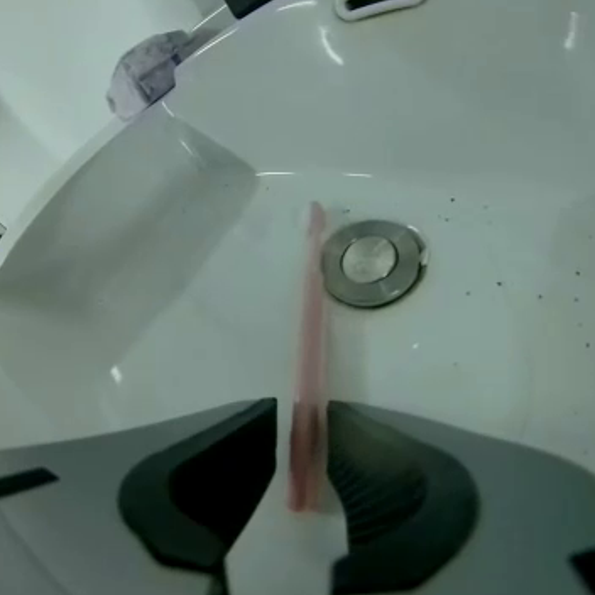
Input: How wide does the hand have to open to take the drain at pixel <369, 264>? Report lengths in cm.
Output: That'd be about 6.0 cm.
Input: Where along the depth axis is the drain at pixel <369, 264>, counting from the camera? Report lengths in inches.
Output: Roughly 5.8 in from the viewpoint.
